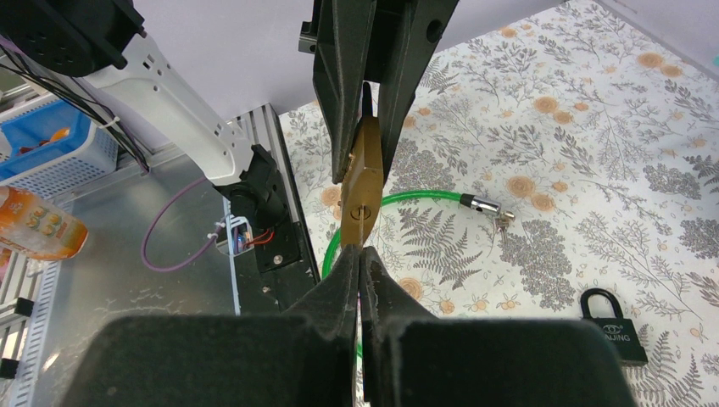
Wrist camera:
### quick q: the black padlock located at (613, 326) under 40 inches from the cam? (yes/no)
Yes.

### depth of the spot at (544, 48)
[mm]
About 710 millimetres from the camera.

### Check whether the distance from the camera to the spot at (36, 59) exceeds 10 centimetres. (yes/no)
Yes.

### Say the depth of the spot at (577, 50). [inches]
Close to 27.1 inches.

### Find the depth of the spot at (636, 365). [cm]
40.0 centimetres.

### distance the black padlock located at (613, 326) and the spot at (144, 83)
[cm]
It comes to 56.8 centimetres.

